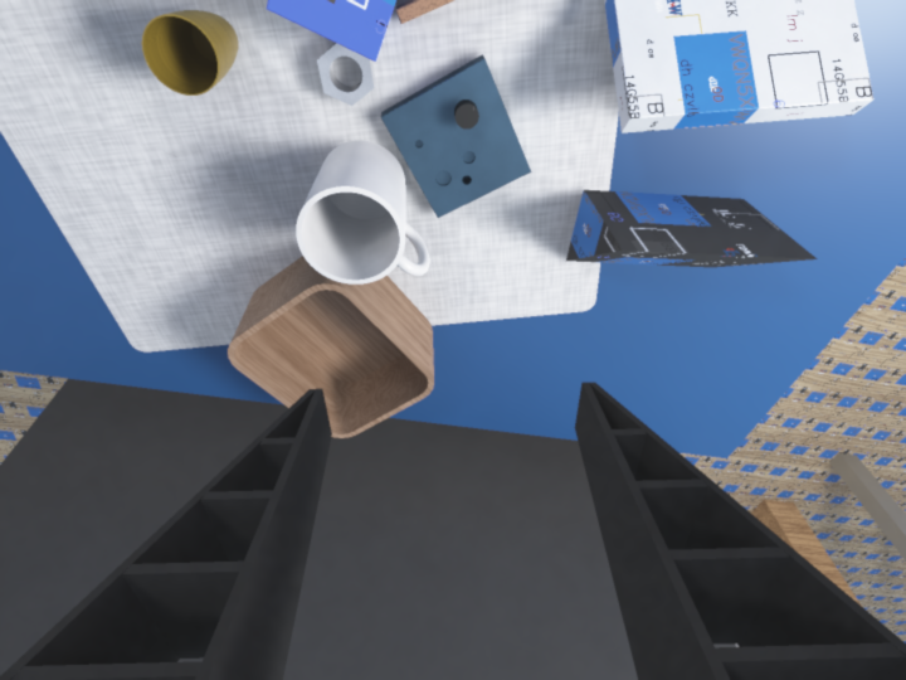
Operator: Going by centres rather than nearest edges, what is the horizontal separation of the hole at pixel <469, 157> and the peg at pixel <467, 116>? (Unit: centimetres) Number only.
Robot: 3.6
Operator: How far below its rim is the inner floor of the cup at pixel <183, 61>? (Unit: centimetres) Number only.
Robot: 6.8
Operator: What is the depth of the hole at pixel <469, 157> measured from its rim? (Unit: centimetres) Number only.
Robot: 0.4
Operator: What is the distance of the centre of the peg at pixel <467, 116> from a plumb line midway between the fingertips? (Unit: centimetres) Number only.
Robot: 3.3
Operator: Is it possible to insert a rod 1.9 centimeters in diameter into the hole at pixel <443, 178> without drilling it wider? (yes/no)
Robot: No.
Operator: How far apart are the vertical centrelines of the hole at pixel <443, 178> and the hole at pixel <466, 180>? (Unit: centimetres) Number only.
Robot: 2.0
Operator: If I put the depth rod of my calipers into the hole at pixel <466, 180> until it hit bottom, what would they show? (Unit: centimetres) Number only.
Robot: 1.4
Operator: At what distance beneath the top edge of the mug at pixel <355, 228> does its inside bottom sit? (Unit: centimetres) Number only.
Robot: 10.3
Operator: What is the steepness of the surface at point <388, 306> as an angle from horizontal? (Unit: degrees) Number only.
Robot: 90
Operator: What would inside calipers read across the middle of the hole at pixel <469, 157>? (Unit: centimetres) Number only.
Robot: 1.1
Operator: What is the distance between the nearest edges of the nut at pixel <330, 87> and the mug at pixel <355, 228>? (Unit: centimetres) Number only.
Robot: 3.2
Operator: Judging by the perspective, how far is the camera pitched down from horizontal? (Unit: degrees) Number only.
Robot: 51
